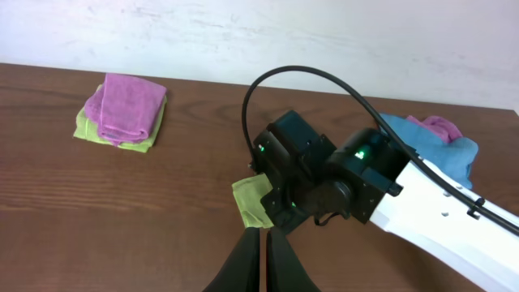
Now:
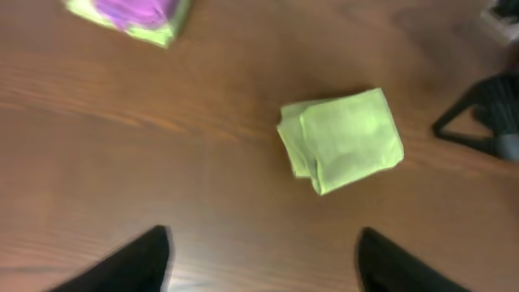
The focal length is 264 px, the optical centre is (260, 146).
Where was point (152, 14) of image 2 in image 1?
[138, 134]
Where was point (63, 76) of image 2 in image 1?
[71, 182]
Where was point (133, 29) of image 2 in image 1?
[123, 144]
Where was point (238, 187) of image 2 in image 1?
[207, 245]
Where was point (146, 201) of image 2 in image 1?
[138, 266]
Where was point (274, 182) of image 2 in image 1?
[233, 237]
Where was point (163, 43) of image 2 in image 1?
[145, 151]
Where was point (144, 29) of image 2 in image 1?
[132, 143]
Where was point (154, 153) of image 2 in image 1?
[143, 229]
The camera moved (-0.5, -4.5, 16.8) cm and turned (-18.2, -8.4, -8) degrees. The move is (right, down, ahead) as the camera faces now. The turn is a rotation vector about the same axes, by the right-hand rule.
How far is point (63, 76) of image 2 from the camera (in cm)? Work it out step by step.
Match in image 1: (71, 182)
Lens distortion: small
Corrected for the turn = (71, 182) rotated by (18.2, 8.4, 8) degrees = (124, 75)
Shift in x = 124 - 63 = 61 px
Pixels from centre = 124 - 260 = -136 px
Depth = (focal length * move right - pixels from centre * move ahead) / shift = (264 * (-0.5) - (-136) * 16.8) / 61 = (-132 - (-2284.8)) / 61 = 2152.8 / 61 = 35.3 cm
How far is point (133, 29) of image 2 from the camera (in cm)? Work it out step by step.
Match in image 1: (123, 144)
Lens distortion: small
Corrected for the turn = (123, 144) rotated by (18.2, 8.4, 8) degrees = (170, 43)
Shift in x = 170 - 133 = 37 px
Pixels from centre = 170 - 260 = -90 px
Depth = (focal length * move right - pixels from centre * move ahead) / shift = (264 * (-0.5) - (-90) * 16.8) / 37 = (-132 - (-1512)) / 37 = 1380 / 37 = 37.3 cm
